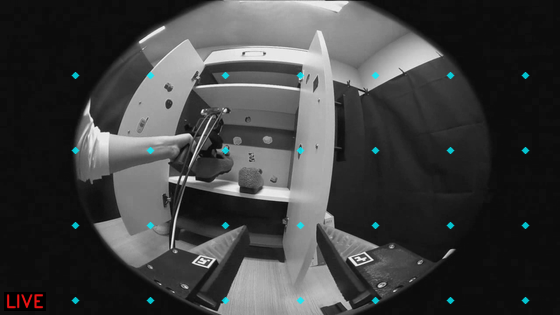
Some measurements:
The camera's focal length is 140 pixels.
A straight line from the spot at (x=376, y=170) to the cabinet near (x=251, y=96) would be 102.1 cm long.
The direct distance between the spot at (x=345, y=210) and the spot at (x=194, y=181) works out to 99.5 cm.
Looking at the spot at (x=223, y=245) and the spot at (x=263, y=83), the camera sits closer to the spot at (x=223, y=245).
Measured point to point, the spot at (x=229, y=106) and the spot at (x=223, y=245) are 77.7 cm apart.
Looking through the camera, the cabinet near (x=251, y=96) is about 58.1 cm away.
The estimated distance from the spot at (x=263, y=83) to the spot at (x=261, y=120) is 25.8 cm.
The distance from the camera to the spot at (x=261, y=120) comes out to 75.7 cm.
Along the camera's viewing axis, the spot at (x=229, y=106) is 69.4 cm out.
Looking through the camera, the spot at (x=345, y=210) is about 91.5 cm away.
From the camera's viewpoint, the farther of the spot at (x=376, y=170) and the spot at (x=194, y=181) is the spot at (x=376, y=170).
